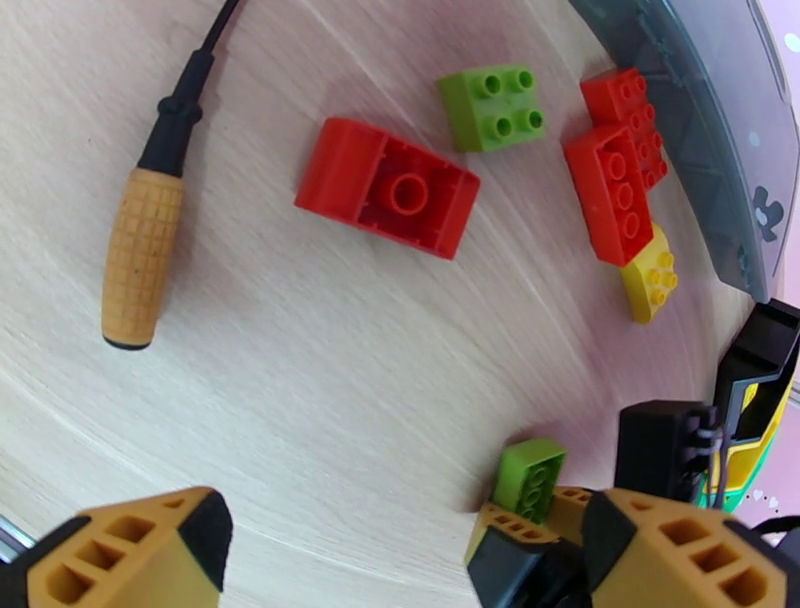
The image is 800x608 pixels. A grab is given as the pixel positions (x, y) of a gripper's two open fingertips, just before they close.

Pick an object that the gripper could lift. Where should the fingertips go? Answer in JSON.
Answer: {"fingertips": [[449, 34], [512, 182]]}

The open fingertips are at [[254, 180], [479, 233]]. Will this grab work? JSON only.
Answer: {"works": true}

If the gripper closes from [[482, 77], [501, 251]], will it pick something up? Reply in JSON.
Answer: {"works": false, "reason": "misses"}

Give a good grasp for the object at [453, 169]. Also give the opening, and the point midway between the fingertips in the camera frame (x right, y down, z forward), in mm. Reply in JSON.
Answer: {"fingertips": [[358, 261], [411, 121]], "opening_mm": 55, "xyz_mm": [-6, -44, 145]}

